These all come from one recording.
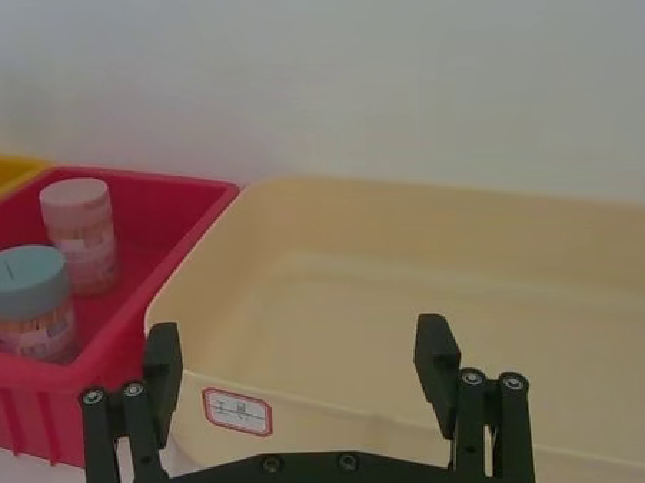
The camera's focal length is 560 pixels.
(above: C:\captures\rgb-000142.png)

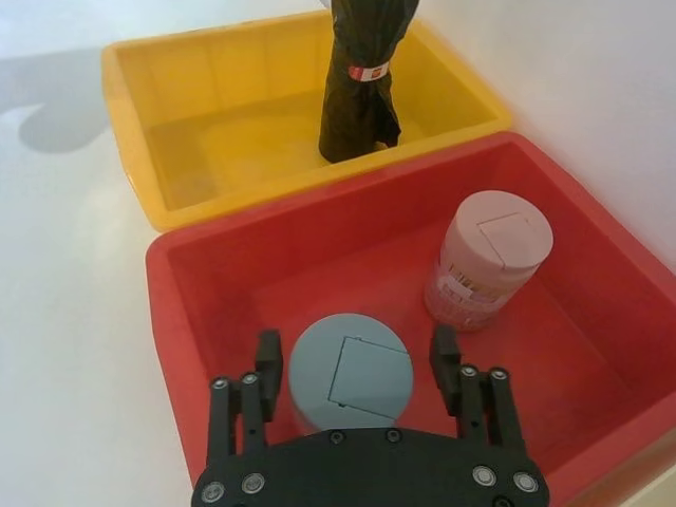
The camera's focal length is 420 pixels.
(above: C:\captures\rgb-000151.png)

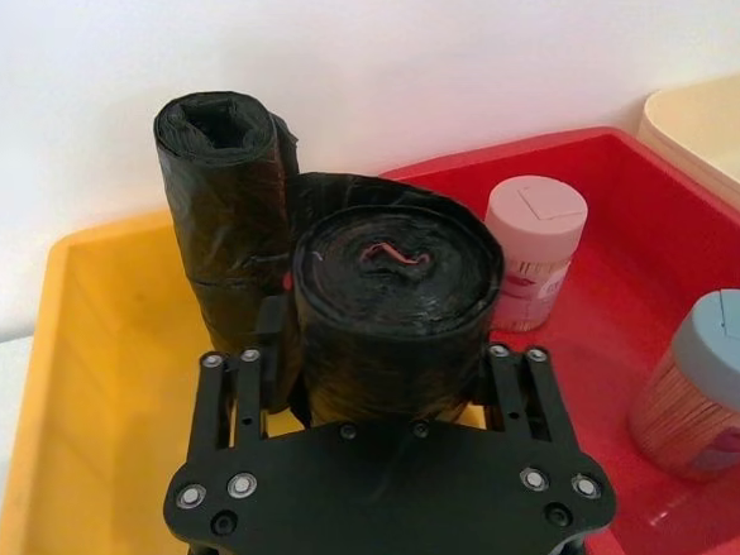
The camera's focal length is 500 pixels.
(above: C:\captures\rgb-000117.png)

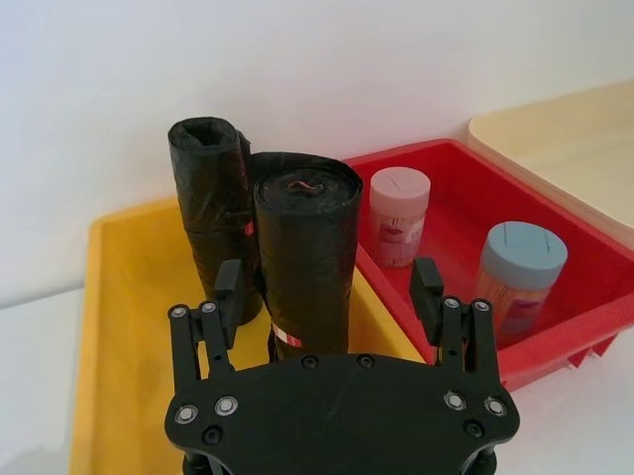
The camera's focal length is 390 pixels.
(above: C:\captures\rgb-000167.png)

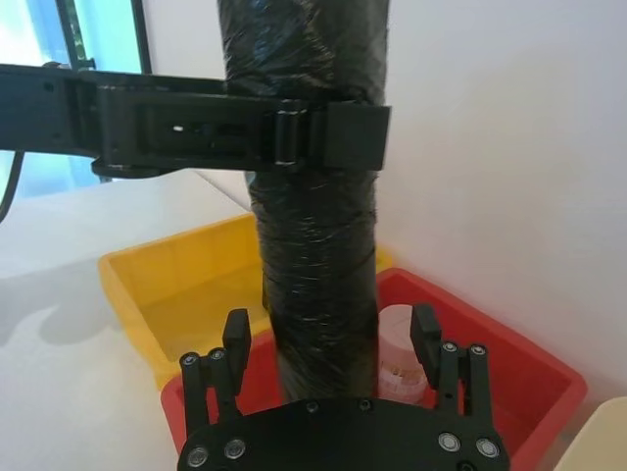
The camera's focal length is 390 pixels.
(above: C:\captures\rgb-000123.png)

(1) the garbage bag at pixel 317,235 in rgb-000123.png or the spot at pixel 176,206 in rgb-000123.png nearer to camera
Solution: The garbage bag at pixel 317,235 in rgb-000123.png.
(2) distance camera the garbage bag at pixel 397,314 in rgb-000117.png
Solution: ~0.120 m.
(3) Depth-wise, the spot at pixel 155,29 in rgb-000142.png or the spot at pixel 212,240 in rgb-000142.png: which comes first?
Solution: The spot at pixel 212,240 in rgb-000142.png.
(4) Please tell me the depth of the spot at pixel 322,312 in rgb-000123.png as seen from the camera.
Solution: ~0.137 m.
